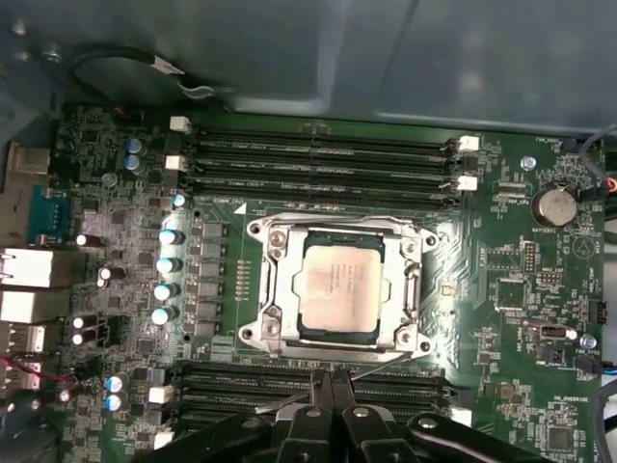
The camera sees the cpu at (x=339, y=287) at a depth of 19.6 centimeters.
Looking through the camera, pixel (x=571, y=395) is about 20.1 centimeters away.
Pixel (x=77, y=186) lies at a distance from the cpu at (x=339, y=287) of about 15.2 centimeters.
From the lens, pixel (x=283, y=437) is about 10.4 centimeters away.
The photo places pixel (x=602, y=223) at a depth of 20.8 centimeters.
